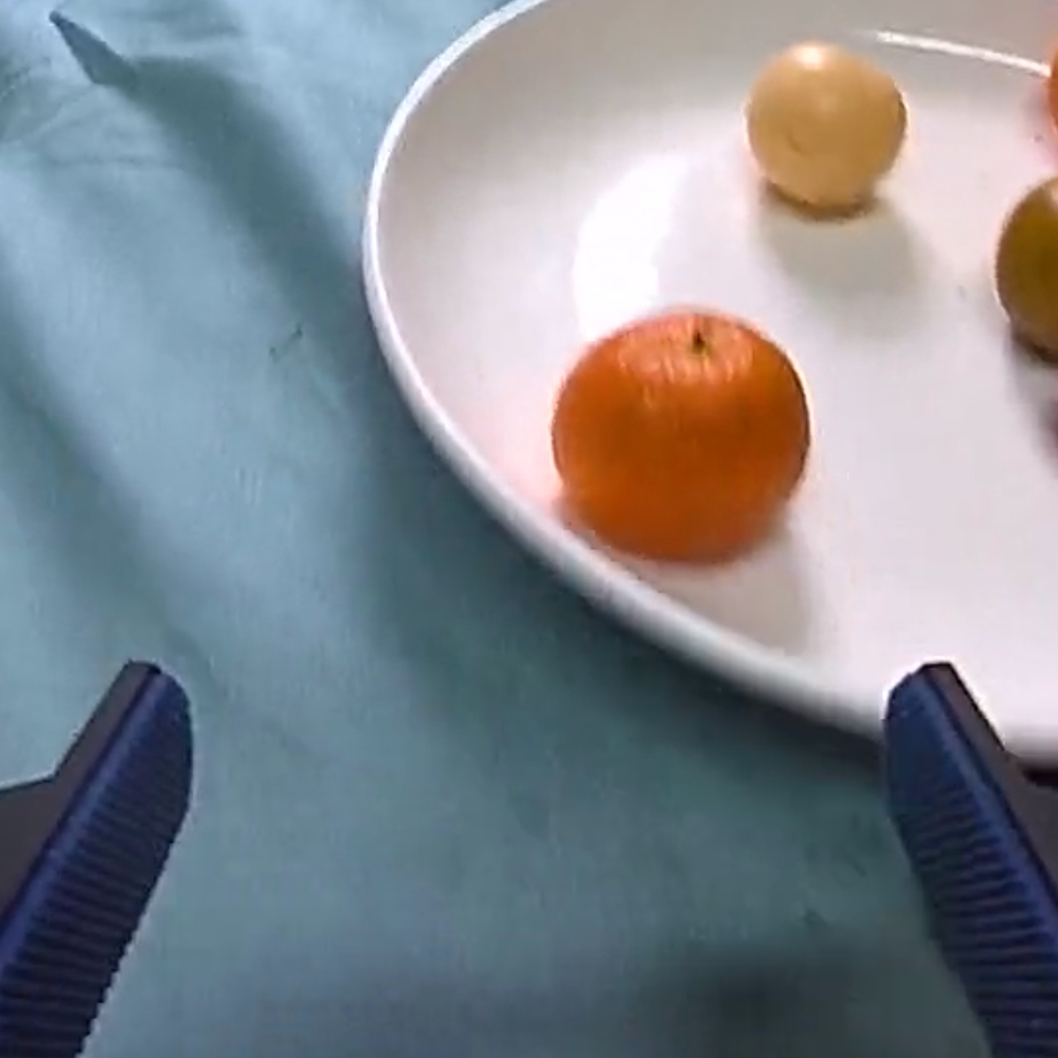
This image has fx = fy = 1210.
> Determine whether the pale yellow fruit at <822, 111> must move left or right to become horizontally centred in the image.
left
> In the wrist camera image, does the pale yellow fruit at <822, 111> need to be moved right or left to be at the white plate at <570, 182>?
left
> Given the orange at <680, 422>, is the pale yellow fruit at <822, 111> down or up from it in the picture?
up
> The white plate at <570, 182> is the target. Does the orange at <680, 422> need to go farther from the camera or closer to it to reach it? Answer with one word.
farther
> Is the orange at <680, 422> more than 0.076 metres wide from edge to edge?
no
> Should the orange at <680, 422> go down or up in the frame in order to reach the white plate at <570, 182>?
up
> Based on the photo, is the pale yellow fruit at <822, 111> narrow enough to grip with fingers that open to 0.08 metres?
yes
